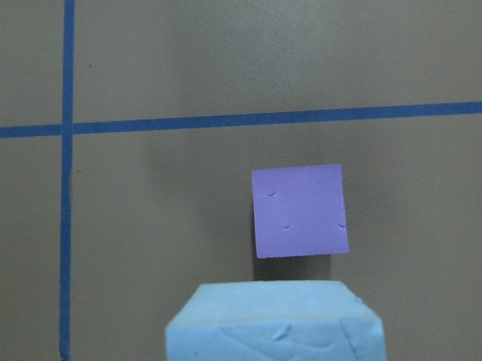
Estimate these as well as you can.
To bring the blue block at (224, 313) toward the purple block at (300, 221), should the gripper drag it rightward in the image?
Yes
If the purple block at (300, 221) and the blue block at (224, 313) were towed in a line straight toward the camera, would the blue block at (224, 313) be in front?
Yes
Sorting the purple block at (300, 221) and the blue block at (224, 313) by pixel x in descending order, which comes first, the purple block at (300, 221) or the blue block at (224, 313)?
The purple block
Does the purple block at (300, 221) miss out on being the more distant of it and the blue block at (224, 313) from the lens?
No
